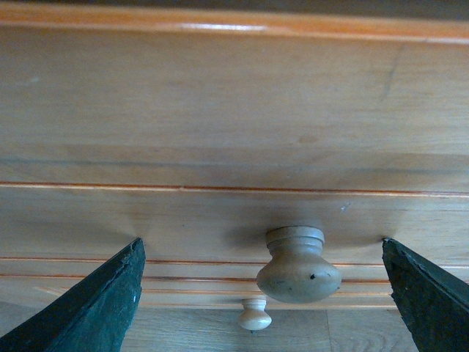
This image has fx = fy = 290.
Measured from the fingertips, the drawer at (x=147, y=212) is 4.0 cm away.
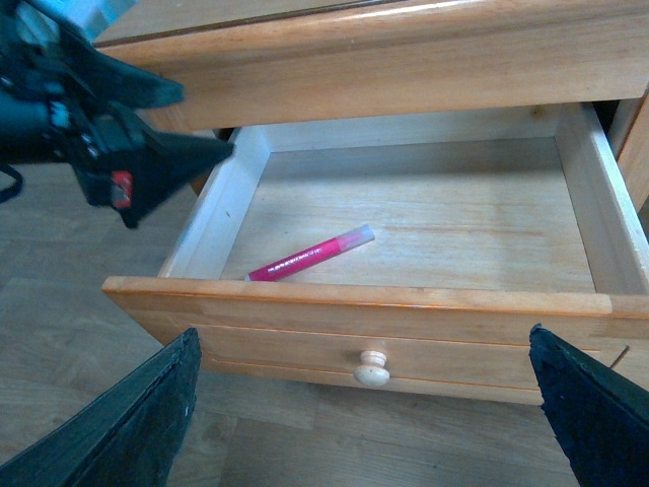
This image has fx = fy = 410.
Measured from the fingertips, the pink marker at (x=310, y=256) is 29.3 cm away.
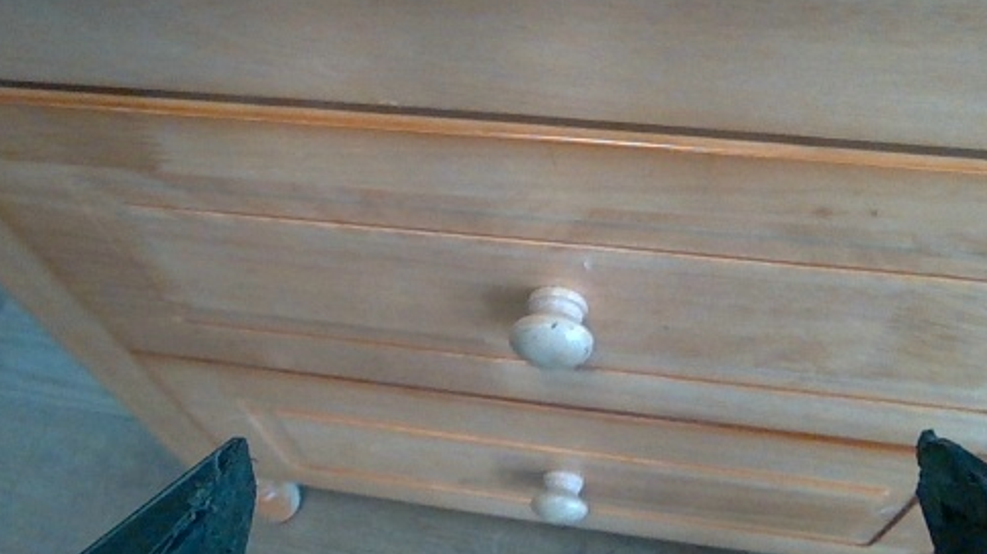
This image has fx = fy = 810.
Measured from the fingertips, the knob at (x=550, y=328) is 13.1 cm away.
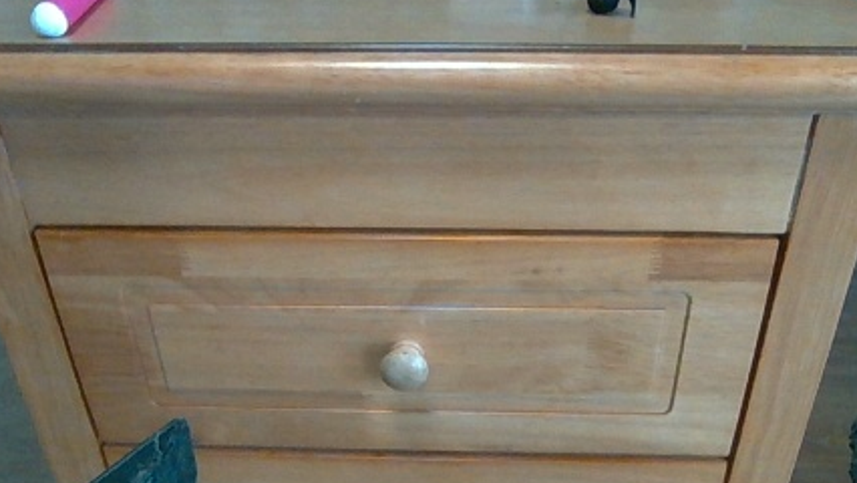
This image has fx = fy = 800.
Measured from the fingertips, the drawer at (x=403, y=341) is 32.4 cm away.
